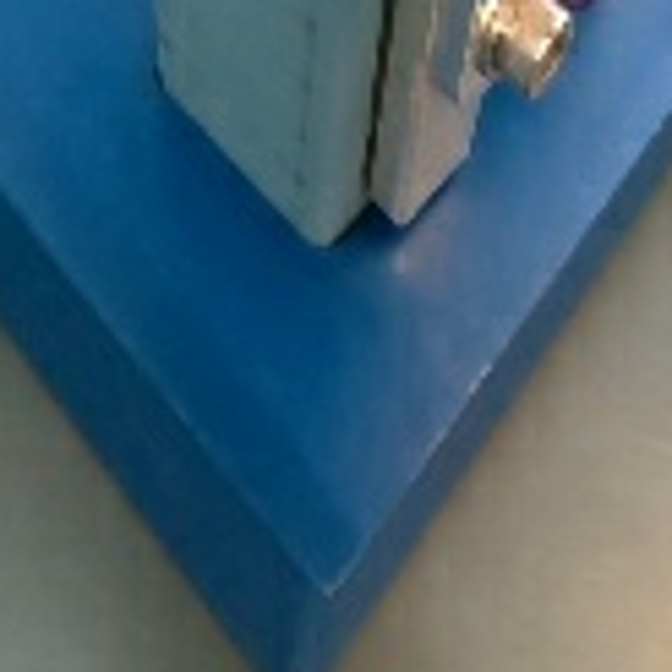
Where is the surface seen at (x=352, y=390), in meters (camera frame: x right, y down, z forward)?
(0.002, 0.006, 0.132)

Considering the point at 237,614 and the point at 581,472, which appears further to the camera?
the point at 581,472

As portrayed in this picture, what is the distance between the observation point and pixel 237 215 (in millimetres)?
143

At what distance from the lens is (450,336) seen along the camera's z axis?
0.458ft

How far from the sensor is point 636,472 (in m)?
0.192

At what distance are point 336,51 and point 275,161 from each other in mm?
25

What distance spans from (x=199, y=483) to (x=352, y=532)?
26 millimetres

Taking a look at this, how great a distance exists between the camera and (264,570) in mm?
131

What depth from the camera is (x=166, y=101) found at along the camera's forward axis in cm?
15.1

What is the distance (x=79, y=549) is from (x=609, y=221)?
0.382 feet

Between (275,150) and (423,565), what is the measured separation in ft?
0.244

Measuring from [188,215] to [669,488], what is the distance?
0.115 metres

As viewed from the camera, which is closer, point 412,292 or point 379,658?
point 412,292

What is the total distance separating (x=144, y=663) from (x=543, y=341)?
9.1cm

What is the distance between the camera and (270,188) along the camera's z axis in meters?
0.142

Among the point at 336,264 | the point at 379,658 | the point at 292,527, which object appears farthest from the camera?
the point at 379,658

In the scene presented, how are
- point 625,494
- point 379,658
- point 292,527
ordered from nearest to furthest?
point 292,527 < point 379,658 < point 625,494

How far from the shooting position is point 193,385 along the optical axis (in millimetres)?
128

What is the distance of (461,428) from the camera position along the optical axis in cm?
14.3

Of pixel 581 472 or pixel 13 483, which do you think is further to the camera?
pixel 581 472

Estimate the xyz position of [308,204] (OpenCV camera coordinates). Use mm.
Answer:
(-4, -16, 137)

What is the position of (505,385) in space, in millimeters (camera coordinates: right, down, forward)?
(31, 7, 163)

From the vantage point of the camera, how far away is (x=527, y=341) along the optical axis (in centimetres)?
16.0
